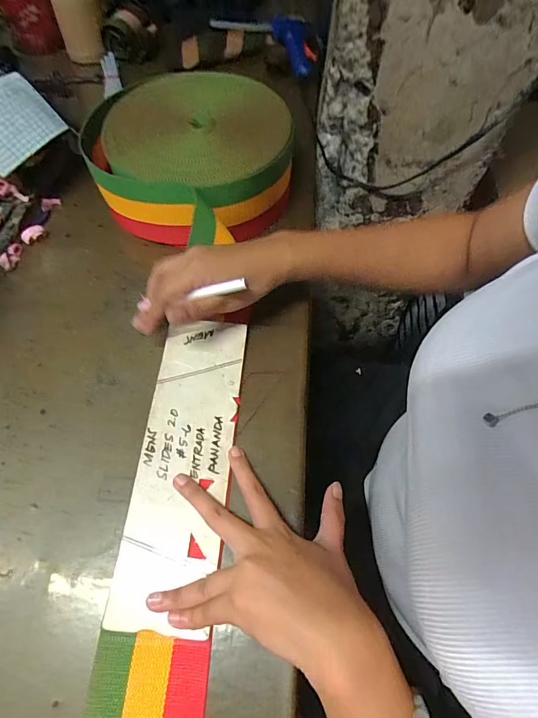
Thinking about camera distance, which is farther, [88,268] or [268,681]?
[88,268]

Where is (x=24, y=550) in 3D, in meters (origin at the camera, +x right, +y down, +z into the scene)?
(-0.189, 0.148, 0.289)

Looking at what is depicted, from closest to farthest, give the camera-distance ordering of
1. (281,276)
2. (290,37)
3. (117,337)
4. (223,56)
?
(281,276), (117,337), (290,37), (223,56)

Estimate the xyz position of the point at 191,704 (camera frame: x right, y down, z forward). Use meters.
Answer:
(-0.051, 0.226, 0.246)

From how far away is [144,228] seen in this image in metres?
0.445

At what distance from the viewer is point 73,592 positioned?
0.275m

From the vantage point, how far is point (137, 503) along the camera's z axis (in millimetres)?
306

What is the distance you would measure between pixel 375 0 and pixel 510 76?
6.11 inches

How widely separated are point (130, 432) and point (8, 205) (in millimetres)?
336

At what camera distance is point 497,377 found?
20.7cm

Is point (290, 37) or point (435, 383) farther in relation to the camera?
point (290, 37)

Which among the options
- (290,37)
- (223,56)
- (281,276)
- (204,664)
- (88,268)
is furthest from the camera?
(223,56)

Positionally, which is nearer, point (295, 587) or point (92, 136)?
point (295, 587)

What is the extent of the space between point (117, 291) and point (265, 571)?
32.1 cm

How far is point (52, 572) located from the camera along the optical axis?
282mm

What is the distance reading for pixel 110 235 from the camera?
1.519 feet

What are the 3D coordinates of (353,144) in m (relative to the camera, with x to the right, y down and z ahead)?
(0.104, -0.268, 0.506)

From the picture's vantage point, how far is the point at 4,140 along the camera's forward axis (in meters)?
0.419

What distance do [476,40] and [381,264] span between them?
22.5cm

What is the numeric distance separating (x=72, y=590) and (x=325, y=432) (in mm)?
318

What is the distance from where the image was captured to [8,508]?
30.5 centimetres

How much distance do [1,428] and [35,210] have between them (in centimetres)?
28.2

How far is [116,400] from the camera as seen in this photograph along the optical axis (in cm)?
35.7
